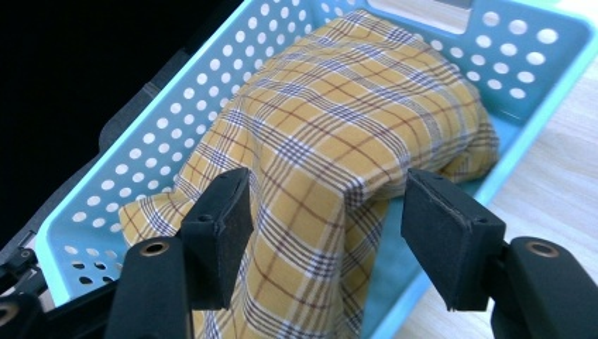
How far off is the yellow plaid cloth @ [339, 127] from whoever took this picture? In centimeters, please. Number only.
13.7

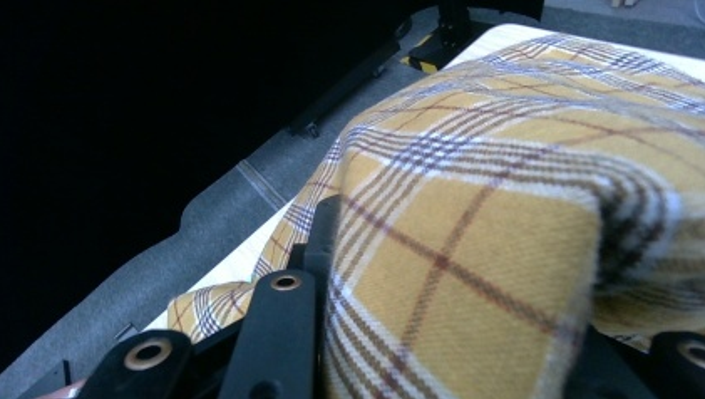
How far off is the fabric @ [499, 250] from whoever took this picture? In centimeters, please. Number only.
5.5

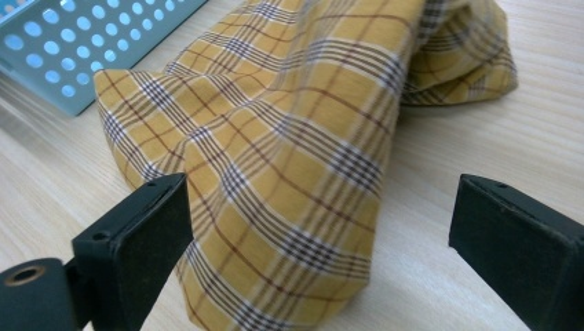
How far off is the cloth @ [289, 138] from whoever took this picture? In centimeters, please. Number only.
10.5

